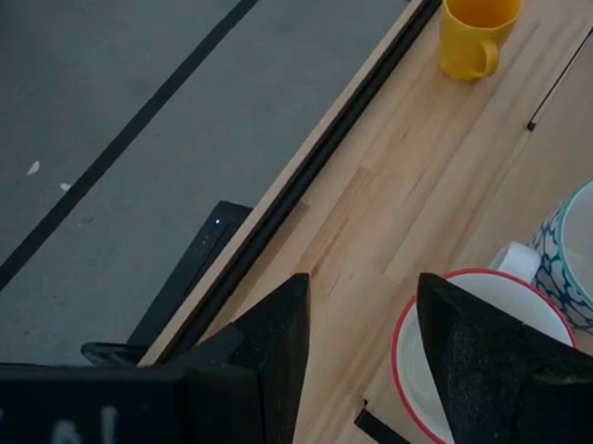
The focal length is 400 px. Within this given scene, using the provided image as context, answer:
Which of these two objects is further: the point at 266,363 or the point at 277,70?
the point at 277,70

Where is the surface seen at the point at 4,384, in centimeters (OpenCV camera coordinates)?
(-2.5, 1.4, 3.7)

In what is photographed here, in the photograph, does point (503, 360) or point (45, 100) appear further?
point (45, 100)

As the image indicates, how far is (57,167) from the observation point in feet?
5.51

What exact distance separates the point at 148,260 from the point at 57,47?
119.9 cm

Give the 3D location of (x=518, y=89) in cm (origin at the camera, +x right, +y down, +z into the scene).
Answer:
(29.0, -17.4, 49.6)

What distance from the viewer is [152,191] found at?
1.56 m

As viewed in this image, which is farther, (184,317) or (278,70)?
(278,70)

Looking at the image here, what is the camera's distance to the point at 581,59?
496 millimetres

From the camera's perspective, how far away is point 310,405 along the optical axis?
0.41 meters

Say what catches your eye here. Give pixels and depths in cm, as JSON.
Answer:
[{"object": "orange-yellow mug", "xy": [477, 30], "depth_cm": 41.3}]

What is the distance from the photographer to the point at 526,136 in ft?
1.55

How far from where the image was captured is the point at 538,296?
17.6 centimetres

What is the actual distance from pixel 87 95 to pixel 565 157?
6.133ft

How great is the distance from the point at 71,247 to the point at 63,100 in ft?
2.29

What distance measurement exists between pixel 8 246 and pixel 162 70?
0.91 meters

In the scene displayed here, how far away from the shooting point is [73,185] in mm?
1634

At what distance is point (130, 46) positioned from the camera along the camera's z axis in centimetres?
186.6
